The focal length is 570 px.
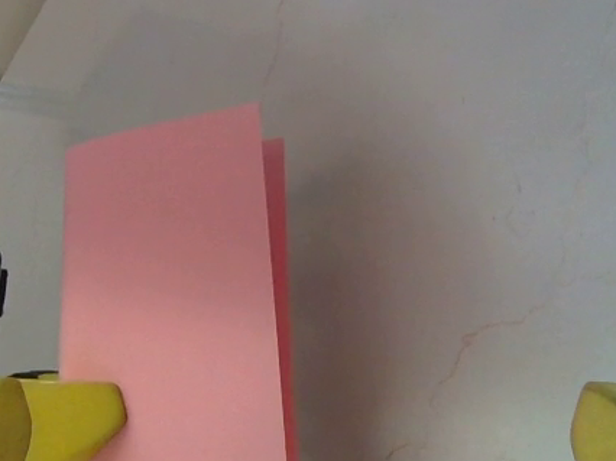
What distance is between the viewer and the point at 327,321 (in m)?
0.254

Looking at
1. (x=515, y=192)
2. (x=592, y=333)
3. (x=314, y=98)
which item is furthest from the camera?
(x=314, y=98)

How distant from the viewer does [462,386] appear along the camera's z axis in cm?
20.2

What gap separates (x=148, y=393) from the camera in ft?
0.625

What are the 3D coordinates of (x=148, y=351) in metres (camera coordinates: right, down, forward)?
(-0.054, 0.041, 0.193)

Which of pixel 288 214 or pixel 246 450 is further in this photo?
pixel 288 214

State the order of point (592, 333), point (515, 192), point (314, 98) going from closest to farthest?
point (592, 333) < point (515, 192) < point (314, 98)

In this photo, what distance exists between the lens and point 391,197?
230 millimetres

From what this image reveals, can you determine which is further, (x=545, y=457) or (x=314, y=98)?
(x=314, y=98)

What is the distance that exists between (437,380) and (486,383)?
0.79 inches

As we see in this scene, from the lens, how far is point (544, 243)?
18.2 centimetres

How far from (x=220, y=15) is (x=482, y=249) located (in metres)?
0.224

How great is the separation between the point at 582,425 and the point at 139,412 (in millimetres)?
143

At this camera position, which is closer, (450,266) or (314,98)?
(450,266)

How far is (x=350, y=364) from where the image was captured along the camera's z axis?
0.794 ft

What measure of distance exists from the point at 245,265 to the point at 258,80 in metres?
0.156

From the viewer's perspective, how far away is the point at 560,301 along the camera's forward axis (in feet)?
0.583

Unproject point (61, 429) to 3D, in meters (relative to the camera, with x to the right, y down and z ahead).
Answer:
(-0.078, 0.063, 0.179)

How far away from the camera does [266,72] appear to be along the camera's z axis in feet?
0.974

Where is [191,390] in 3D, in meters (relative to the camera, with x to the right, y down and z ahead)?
(-0.037, 0.051, 0.182)

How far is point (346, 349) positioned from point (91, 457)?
0.351 feet

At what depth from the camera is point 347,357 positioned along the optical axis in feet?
0.800

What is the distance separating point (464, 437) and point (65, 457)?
0.433ft
